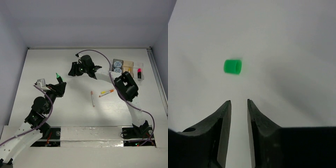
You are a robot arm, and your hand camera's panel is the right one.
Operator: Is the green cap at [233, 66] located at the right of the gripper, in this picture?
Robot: no
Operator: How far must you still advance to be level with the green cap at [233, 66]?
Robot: Approx. 10.2 cm.
